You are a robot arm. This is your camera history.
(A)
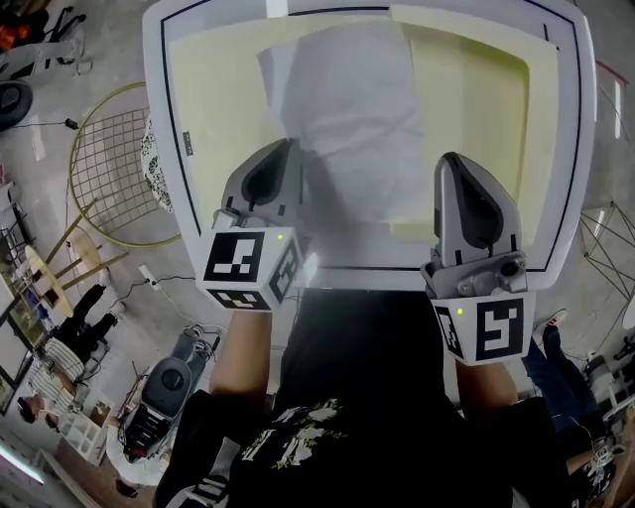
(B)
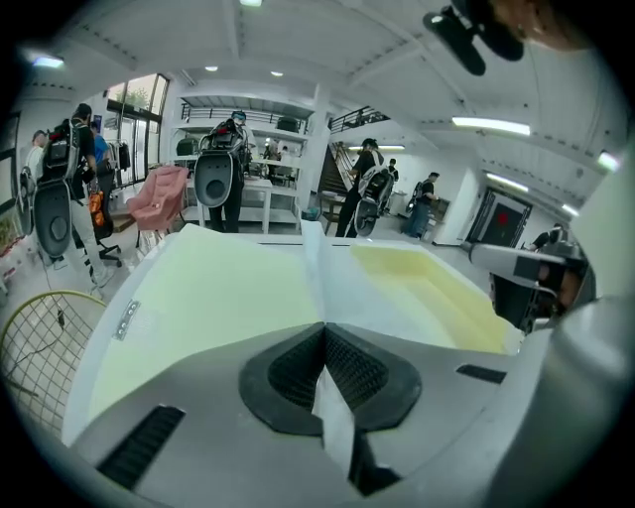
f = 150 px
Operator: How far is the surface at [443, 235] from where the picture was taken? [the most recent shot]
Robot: 3.54 m
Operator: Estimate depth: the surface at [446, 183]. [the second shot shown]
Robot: 3.20 m
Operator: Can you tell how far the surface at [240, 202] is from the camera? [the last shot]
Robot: 1.24 m
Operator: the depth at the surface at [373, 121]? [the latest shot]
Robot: 4.06 m
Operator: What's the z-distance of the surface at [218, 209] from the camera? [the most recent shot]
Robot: 1.26 m
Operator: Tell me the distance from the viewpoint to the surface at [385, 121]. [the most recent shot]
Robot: 3.38 m
